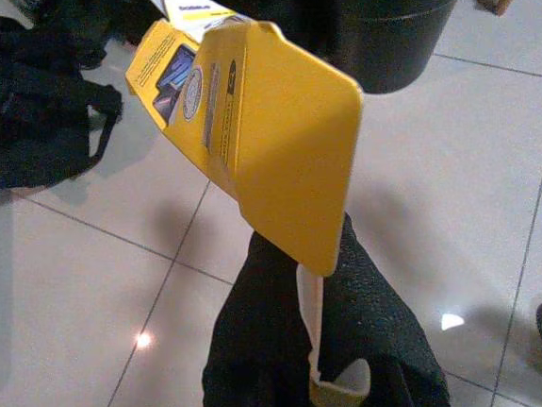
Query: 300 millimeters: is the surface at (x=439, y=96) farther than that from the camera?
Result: yep
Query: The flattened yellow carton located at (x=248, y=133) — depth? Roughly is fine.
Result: 7 centimeters
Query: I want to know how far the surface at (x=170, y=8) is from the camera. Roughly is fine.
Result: 17 centimeters
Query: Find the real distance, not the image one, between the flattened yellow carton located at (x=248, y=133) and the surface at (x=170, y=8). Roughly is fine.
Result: 13 centimeters
